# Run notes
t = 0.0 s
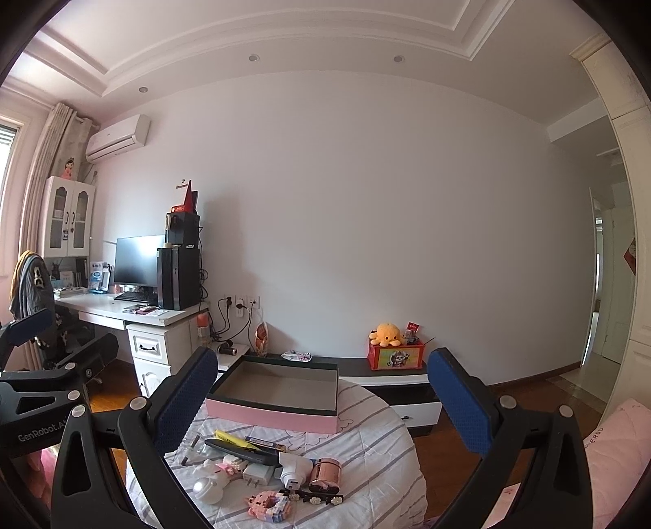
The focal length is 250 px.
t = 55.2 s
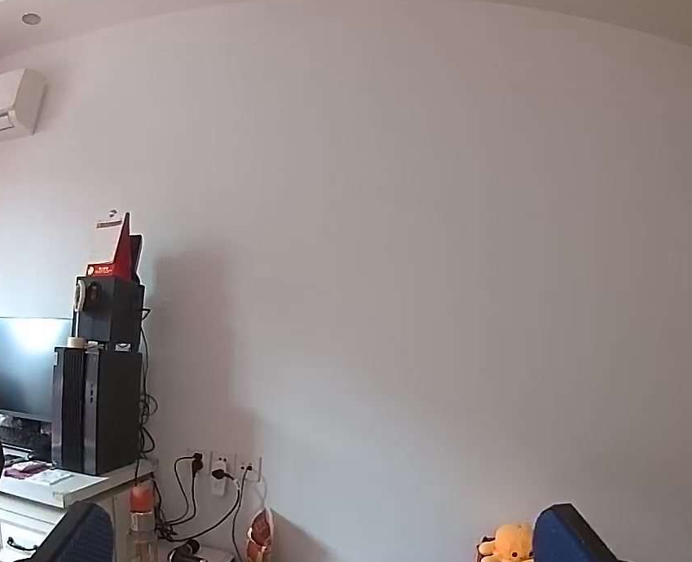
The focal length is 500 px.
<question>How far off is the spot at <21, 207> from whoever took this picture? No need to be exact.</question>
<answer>6 ft</answer>
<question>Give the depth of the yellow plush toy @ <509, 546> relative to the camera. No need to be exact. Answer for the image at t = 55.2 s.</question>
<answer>4 ft</answer>
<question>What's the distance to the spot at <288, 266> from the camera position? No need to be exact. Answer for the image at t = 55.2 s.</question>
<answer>5 ft</answer>
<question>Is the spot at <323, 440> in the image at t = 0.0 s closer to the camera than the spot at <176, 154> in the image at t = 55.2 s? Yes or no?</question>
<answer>yes</answer>
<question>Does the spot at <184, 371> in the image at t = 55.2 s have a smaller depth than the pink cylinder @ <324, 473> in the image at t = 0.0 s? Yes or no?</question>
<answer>no</answer>
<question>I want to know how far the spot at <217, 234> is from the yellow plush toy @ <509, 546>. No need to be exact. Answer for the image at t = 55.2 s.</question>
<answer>4 ft</answer>
